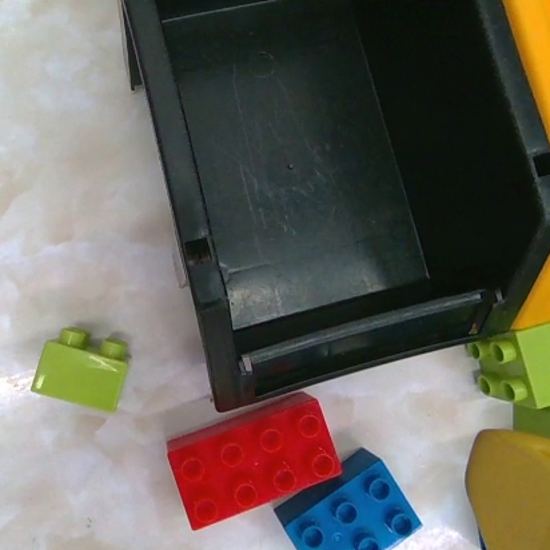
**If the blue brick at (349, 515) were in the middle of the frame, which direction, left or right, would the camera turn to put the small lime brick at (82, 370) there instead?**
left

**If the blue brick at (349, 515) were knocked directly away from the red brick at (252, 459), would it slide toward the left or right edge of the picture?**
right

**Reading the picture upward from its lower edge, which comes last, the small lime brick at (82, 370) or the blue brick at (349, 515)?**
the small lime brick

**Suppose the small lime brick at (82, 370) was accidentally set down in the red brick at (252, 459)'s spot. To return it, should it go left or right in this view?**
left

